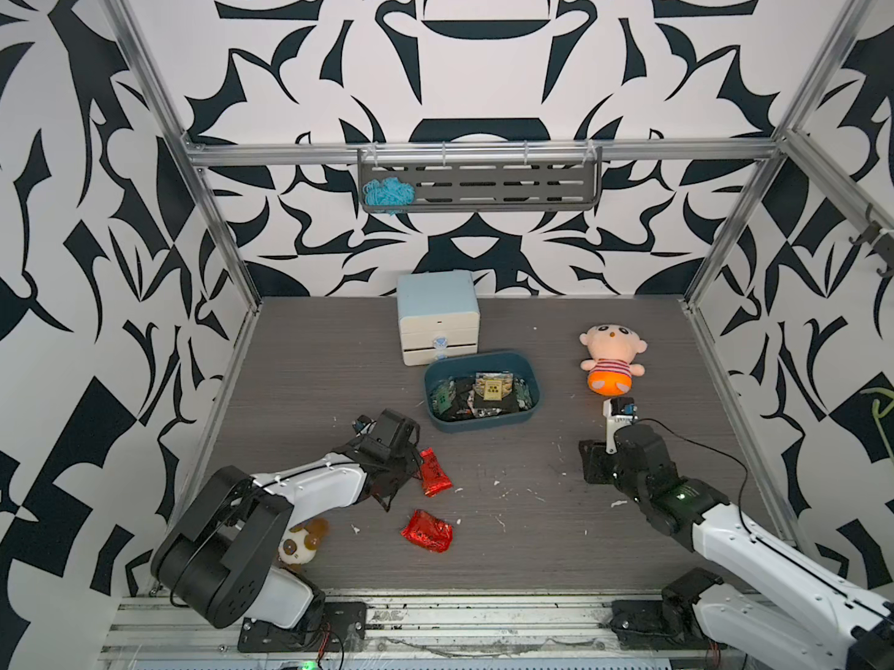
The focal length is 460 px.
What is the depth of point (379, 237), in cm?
112.2
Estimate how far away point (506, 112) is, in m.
0.90
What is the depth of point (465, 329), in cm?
102.0
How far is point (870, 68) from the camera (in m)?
0.77
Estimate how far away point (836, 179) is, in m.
0.79
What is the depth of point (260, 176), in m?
0.99
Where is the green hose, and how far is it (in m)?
(879, 407), 0.719 m
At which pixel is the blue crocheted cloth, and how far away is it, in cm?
(390, 193), 92.5 cm
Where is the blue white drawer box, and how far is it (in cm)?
(440, 314), 98.4 cm
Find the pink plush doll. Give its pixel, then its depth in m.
(611, 368), 1.014 m
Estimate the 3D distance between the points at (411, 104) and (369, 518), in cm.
78.0
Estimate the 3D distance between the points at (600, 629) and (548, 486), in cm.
24.7
